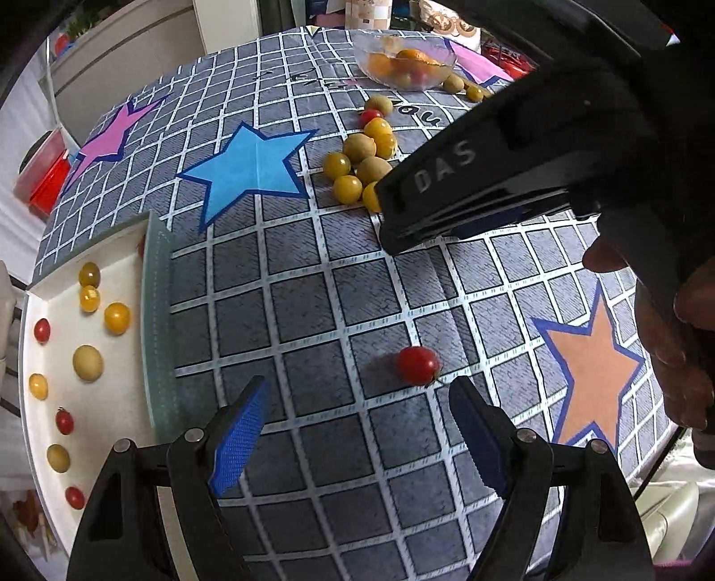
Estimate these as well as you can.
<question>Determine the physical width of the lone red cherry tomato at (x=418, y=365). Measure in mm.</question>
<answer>23 mm</answer>
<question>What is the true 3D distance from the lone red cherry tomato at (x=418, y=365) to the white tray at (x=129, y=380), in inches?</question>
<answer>7.5 in</answer>
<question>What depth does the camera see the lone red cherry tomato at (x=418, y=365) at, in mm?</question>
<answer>136 mm</answer>
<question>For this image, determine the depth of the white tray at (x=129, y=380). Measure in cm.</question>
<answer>13.5 cm</answer>
